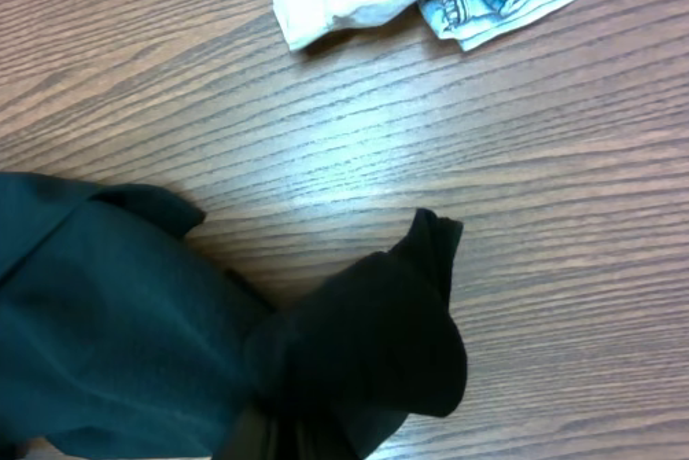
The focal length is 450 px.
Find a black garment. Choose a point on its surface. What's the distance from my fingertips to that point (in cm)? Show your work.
Where the fingertips would meet: pixel (284, 401), depth ≈ 9.5 cm
Black garment: pixel (47, 323), depth ≈ 29.7 cm
Forward = object depth - fingertip depth = 29.7 - 9.5 = 20.2 cm
Right of the fingertips ≈ -16.0 cm
Down from the fingertips ≈ 2.2 cm
Straight-line distance = sqrt(forward^2 + right^2 + down^2) = sqrt(20.2^2 + (-16.0)^2 + 2.2^2) = 25.9 cm
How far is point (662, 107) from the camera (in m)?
0.24
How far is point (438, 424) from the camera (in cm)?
28.6
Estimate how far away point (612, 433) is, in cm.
26.7
